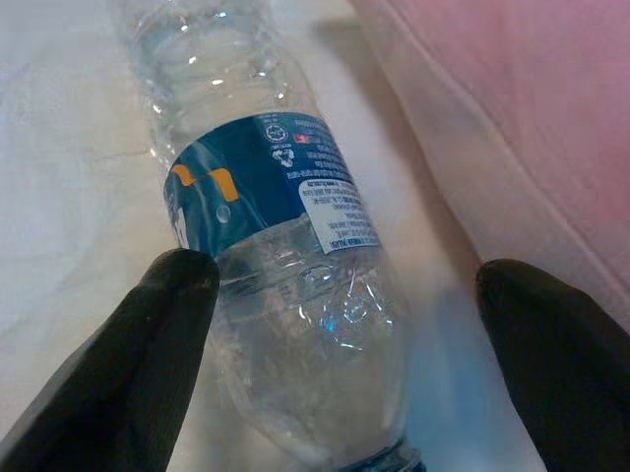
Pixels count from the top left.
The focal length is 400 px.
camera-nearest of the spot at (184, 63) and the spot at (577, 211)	the spot at (577, 211)
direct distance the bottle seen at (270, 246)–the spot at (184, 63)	7.1 centimeters
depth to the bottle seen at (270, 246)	10.4 centimeters
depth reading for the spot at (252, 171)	10.7 centimeters
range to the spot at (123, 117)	17.4 centimeters
